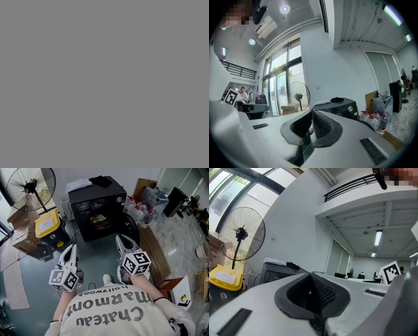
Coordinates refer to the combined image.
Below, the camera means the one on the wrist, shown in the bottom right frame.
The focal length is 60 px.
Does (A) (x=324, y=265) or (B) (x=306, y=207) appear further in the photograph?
(A) (x=324, y=265)

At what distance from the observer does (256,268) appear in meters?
0.90

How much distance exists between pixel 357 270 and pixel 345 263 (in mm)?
1534

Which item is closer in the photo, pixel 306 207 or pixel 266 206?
pixel 266 206

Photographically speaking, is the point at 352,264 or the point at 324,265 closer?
the point at 324,265

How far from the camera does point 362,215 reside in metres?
1.37

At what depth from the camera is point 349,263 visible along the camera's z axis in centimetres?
491.8

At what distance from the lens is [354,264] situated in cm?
506.4

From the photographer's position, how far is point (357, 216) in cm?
150.0

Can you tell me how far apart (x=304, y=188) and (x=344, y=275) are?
356.2cm

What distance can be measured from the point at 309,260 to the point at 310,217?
126.7cm

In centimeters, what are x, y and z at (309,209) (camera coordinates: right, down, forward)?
(-9.8, -125.4, 154.7)

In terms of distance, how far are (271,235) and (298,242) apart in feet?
2.04

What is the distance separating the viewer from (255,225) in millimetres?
653

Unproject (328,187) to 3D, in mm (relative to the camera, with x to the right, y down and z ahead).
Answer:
(794, -3104, 2067)

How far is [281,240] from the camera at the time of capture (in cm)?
118.2

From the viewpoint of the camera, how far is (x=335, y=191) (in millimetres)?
1596
